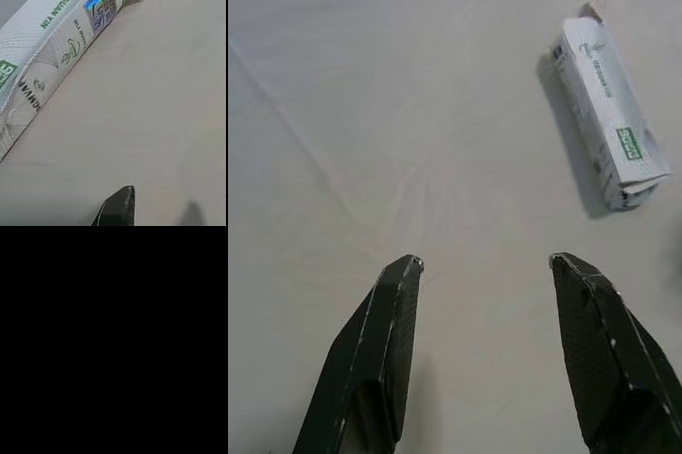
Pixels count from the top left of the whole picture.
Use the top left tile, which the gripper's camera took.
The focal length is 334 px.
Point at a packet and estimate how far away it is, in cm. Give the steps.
Location: (48, 58)
Edges: (13, 15), (71, 68)
Span in the image = √((71 − 13)² + (68 − 15)²) = 79 px
Actual span ≈ 4.1 cm
Distance = focal length × actual span / span in the image = 334 × 4.1 / 79 = 17.3 cm
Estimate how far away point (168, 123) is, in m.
0.168
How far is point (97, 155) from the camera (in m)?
0.162
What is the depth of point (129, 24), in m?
0.208
